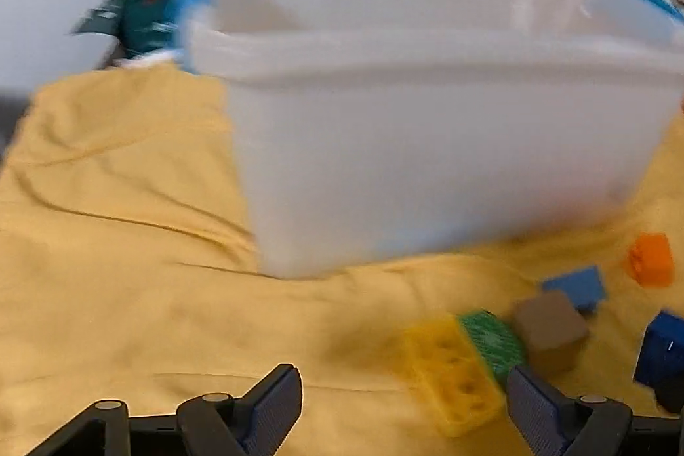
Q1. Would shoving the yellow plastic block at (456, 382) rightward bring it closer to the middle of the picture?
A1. No

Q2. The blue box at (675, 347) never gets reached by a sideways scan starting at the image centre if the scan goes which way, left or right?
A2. Left

